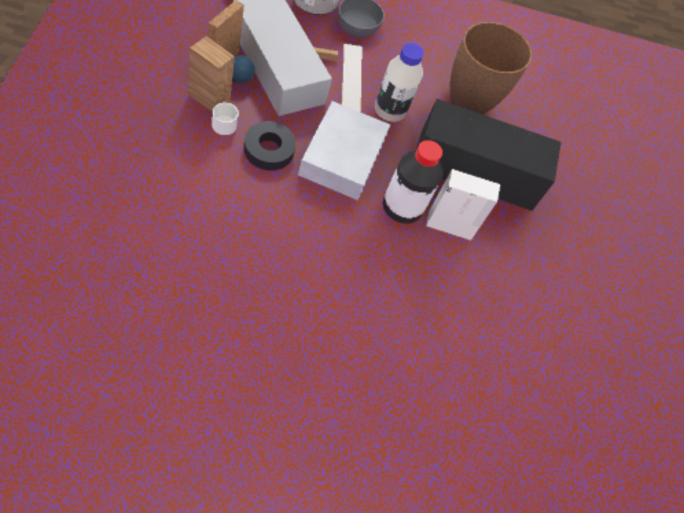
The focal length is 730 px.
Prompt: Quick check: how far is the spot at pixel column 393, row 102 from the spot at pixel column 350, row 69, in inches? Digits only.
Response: 4.3

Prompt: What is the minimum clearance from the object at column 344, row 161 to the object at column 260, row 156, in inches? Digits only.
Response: 0.7

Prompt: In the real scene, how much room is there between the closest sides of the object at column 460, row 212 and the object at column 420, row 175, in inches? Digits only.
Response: 0.3

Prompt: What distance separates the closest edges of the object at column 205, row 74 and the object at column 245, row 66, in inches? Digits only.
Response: 1.0

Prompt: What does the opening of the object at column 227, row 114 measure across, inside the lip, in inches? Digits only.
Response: 1.3

